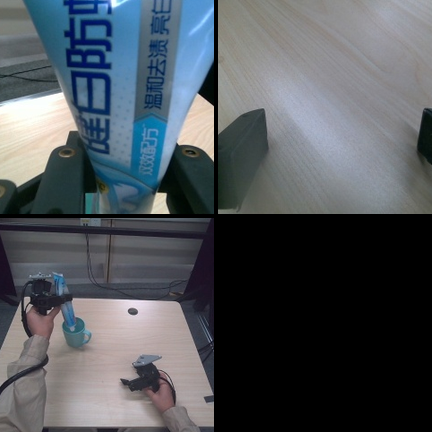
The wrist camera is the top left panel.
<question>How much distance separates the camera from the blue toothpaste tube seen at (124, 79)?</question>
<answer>5.2 cm.</answer>
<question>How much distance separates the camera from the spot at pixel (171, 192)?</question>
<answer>7.8 cm.</answer>
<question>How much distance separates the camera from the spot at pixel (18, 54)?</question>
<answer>157.6 cm.</answer>
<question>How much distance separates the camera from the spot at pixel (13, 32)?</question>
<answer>130.5 cm.</answer>
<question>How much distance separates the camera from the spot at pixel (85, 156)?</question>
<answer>7.7 cm.</answer>
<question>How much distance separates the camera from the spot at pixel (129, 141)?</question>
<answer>6.2 cm.</answer>
